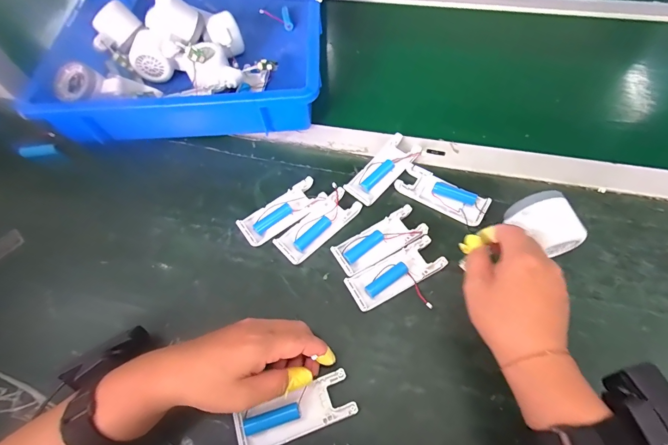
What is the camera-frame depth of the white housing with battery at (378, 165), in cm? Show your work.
Edges: (416, 144), (360, 201)
Actual span across the line of sight ≈ 9.9 cm
Span in pixels = √((416 - 360)² + (201 - 144)²) = 80 px
Focal length ≈ 340 px
Depth = focal length · actual span / span in pixels = 340 · 9.9 / 80 = 42.1 cm
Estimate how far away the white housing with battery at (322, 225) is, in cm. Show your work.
Edges: (287, 259), (357, 201)
Actual span across the line of sight ≈ 10.4 cm
Span in pixels = √((357 - 287)² + (259 - 201)²) = 91 px
Depth = focal length · actual span / span in pixels = 340 · 10.4 / 91 = 38.9 cm
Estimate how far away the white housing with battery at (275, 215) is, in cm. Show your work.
Edges: (237, 226), (313, 179)
Actual span across the line of sight ≈ 10.7 cm
Span in pixels = √((313 - 237)² + (226 - 179)²) = 89 px
Depth = focal length · actual span / span in pixels = 340 · 10.7 / 89 = 40.9 cm
